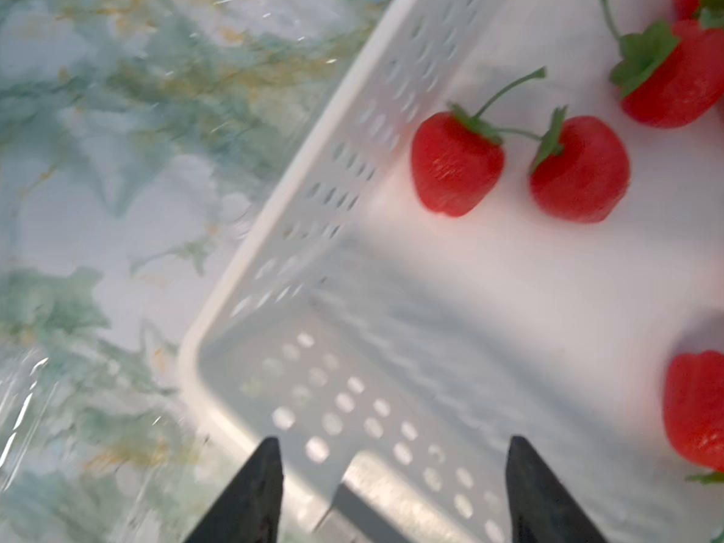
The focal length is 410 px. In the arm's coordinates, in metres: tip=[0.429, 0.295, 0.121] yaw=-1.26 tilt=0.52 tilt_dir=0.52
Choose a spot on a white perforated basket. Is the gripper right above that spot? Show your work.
White perforated basket: pixel (394, 335)
Where the gripper would land: (410, 349)
Error right in the picture ≈ -0.009 m
Error up in the picture ≈ 0.006 m
Picture right, in the arm's axes = (cos(yaw), sin(yaw)) = (cos(-1.26), sin(-1.26)) = (0.306, -0.952)
Picture up, in the arm's axes = (-sin(yaw), cos(yaw)) = (0.952, 0.306)
Move = error right × picture right + error up × picture up = -0.009 × (0.306, -0.952) + 0.006 × (0.952, 0.306) = (0.003, 0.010) m
New position = tip + move = (0.429, 0.295) + (0.003, 0.010) = (0.432, 0.305) m
Distance to move = √(0.003² + 0.010²) = 0.010 m
Lined up (within 0.02 m)? 0.010 < 0.02, so yes
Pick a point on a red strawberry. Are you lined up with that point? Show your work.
Red strawberry: pixel (581, 170)
Where the gripper would land: (410, 349)
Error right in the picture ≈ 0.068 m
Error up in the picture ≈ 0.075 m
Picture right, in the arm's axes = (cos(yaw), sin(yaw)) = (cos(-1.26), sin(-1.26)) = (0.306, -0.952)
Picture up, in the arm's axes = (-sin(yaw), cos(yaw)) = (0.952, 0.306)
Move = error right × picture right + error up × picture up = 0.068 × (0.306, -0.952) + 0.075 × (0.952, 0.306) = (0.092, -0.042) m
New position = tip + move = (0.429, 0.295) + (0.092, -0.042) = (0.521, 0.253) m
Distance to move = √(0.092² + (-0.042)²) = 0.101 m
Lined up (within 0.02 m)? 0.101 ≥ 0.02, so no
